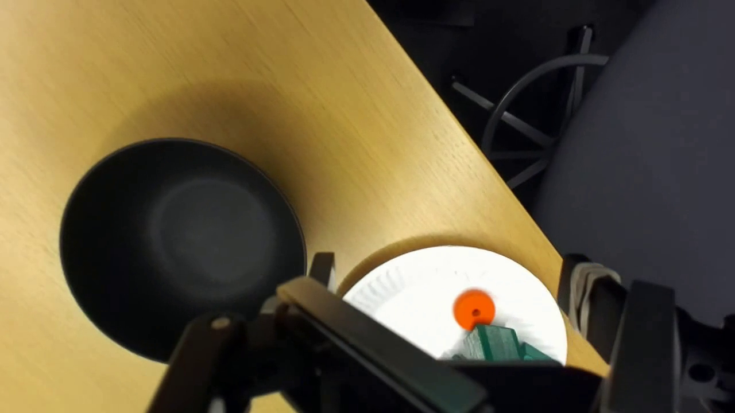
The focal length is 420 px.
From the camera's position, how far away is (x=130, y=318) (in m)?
0.32

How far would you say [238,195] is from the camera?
343 millimetres

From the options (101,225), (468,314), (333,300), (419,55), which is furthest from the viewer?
(419,55)

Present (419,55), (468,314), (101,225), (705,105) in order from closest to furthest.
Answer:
(101,225)
(468,314)
(705,105)
(419,55)

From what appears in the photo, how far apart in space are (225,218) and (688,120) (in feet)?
1.93

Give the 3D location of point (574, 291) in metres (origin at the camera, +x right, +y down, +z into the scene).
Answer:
(0.074, 0.030, 0.151)

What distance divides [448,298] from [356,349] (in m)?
0.30

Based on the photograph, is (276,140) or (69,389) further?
(69,389)

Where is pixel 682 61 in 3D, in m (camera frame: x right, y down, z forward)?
(0.416, -0.197, 0.561)

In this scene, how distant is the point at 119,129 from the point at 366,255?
0.726 feet

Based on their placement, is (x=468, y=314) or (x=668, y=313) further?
(x=468, y=314)

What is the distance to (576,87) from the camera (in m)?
1.20

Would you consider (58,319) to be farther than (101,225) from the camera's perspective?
Yes

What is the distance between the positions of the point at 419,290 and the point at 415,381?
29.6 centimetres

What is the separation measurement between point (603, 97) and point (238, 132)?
544 mm

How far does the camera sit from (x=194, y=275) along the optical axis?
1.170ft

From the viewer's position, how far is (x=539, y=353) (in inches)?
14.67

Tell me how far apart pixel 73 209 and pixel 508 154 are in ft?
3.65

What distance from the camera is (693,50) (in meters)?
0.56

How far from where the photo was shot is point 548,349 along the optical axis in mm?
378

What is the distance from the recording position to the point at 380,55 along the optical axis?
322mm

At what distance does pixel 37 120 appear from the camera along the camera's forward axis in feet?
1.08

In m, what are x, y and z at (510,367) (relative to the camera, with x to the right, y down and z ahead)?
(0.032, 0.036, 0.095)
